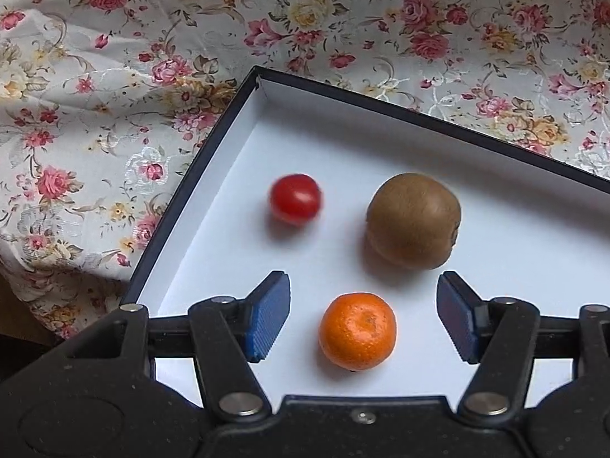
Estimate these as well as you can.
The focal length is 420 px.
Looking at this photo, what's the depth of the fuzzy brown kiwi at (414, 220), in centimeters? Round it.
21 centimeters

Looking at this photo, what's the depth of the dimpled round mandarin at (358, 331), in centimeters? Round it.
20 centimeters

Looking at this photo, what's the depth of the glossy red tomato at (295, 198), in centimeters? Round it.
23 centimeters

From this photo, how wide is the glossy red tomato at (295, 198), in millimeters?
32 millimeters

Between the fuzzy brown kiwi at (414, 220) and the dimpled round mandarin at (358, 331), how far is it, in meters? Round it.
0.06 meters

